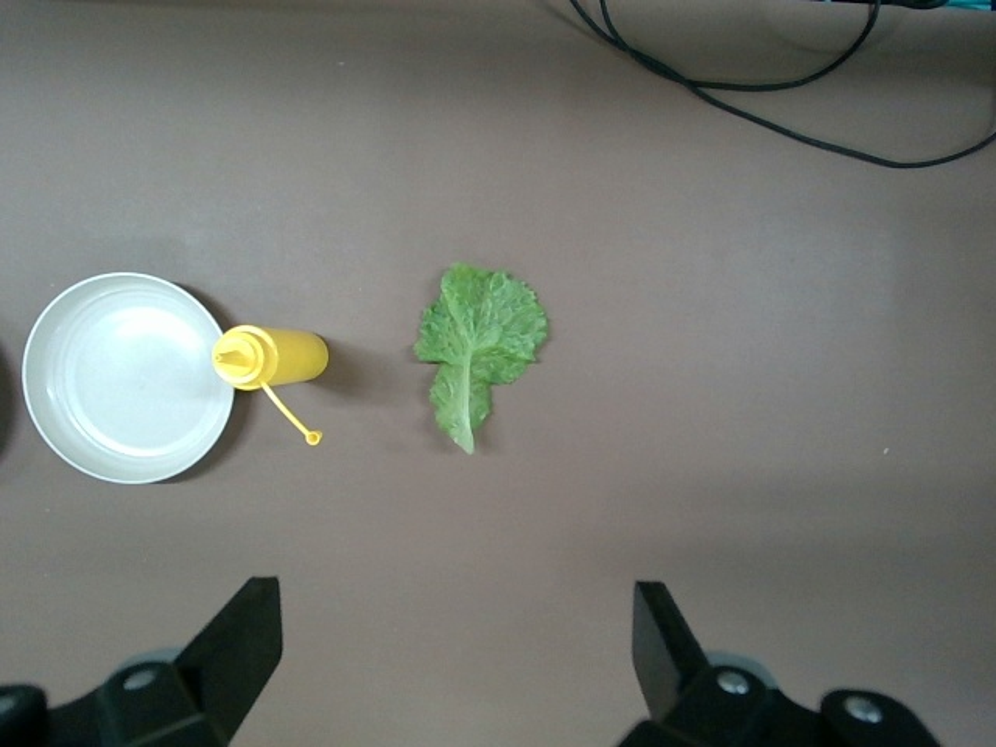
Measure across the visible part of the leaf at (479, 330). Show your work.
True span: about 14.0 cm
Endpoints: (432, 402), (514, 279)
Apparent span = sqrt((514 - 432)^2 + (402 - 279)^2) = 148 px
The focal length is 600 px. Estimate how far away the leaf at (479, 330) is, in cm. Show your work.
Depth = focal length * true span / apparent span = 600 * 14.0 / 148 = 56.8 cm
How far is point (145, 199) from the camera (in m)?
0.573
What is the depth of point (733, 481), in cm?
59.1
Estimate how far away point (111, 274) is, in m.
0.551
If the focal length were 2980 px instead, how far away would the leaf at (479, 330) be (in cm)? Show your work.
Depth = focal length * true span / apparent span = 2980 * 14.0 / 148 = 281.9 cm
